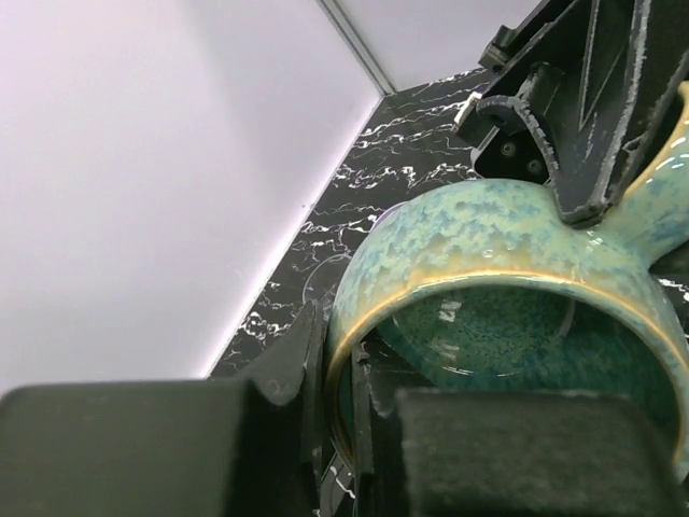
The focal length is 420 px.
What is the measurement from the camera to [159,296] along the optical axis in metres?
0.699

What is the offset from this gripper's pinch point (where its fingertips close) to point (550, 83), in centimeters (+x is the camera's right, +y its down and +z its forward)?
(7.7, -8.5, 0.4)

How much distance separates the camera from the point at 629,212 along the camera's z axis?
0.314 feet

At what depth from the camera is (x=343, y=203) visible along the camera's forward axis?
2.588ft

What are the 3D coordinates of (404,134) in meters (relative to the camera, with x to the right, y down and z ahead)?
(0.111, -0.245, 0.800)

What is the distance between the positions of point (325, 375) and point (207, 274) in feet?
2.241

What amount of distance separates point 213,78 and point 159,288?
37.6 cm

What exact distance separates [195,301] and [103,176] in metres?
0.248

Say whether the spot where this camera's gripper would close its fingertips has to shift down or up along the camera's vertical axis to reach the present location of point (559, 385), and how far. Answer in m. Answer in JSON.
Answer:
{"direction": "down", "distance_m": 0.023}

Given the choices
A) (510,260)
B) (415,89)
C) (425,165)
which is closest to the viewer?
(510,260)

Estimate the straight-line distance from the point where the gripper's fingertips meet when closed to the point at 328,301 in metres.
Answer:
0.500

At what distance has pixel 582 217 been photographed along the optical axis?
0.097 m

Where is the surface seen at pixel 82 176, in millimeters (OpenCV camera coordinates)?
(-390, -128, 614)

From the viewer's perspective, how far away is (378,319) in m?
0.102

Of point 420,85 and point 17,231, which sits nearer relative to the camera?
point 17,231

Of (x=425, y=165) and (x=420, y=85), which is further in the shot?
(x=420, y=85)

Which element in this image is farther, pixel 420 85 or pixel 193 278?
pixel 420 85

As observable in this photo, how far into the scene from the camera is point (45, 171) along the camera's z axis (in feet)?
1.920

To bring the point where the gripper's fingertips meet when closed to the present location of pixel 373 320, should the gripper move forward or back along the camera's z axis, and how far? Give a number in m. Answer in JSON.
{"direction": "back", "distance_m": 0.047}

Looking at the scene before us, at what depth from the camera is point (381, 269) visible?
0.355 feet

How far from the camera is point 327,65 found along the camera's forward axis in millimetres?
891

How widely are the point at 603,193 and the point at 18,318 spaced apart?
712 millimetres

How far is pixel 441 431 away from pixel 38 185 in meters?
0.708

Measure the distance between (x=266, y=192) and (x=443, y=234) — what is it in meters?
0.745

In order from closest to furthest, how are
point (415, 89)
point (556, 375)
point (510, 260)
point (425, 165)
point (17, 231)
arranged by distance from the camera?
1. point (510, 260)
2. point (556, 375)
3. point (17, 231)
4. point (425, 165)
5. point (415, 89)

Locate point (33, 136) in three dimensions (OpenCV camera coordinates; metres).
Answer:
(-0.432, -0.175, 0.574)

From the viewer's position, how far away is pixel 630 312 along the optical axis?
8.6cm
